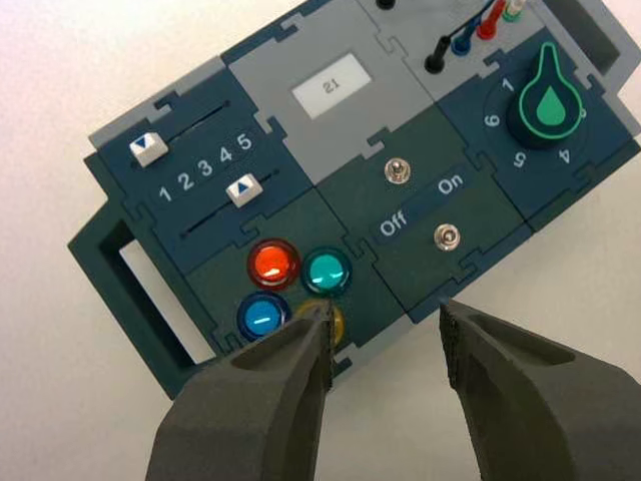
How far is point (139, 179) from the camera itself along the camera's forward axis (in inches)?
11.49

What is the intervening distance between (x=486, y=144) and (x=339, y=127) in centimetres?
10.0

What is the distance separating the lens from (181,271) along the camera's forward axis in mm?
284

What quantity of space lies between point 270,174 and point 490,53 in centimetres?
17.4

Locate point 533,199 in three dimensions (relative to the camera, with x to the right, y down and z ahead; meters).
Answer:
(0.143, -0.027, 0.280)

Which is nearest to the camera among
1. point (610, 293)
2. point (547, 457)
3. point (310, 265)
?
point (547, 457)

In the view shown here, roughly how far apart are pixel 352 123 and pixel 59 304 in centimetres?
27.8

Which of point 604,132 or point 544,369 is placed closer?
point 544,369

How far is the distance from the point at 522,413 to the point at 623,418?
0.019 metres

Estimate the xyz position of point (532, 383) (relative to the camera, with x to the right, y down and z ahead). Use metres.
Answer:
(0.039, 0.027, 0.077)

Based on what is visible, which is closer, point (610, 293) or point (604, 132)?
point (604, 132)

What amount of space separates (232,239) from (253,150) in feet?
0.198

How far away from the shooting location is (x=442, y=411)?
348 mm

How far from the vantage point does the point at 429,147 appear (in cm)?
28.7

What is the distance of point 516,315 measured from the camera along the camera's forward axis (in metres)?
0.355

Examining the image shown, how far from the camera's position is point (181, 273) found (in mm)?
284

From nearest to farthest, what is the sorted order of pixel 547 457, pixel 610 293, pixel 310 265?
pixel 547 457 < pixel 310 265 < pixel 610 293

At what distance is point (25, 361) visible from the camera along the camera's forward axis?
1.200ft

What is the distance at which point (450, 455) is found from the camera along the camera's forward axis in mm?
343

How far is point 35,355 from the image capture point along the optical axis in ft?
1.201

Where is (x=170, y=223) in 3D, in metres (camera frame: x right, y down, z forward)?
(-0.095, -0.011, 0.288)

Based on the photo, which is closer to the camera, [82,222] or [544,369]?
[544,369]

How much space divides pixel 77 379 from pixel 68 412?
26mm
